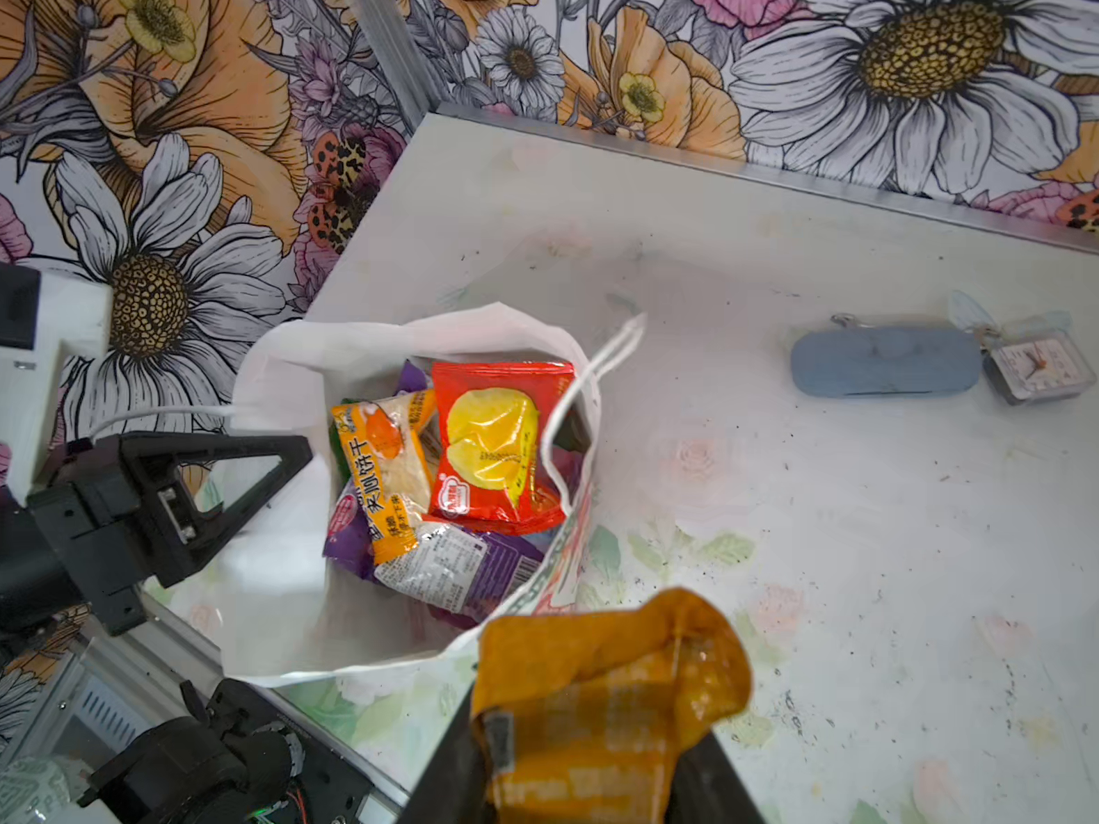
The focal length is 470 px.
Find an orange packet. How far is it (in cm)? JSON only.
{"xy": [611, 680], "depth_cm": 6.3}
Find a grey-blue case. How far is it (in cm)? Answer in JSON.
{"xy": [885, 362], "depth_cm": 42.9}
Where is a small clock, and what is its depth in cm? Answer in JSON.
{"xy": [1041, 369], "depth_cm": 41.4}
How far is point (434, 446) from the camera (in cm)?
28.2
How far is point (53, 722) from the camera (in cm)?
52.3
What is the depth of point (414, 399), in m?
0.28
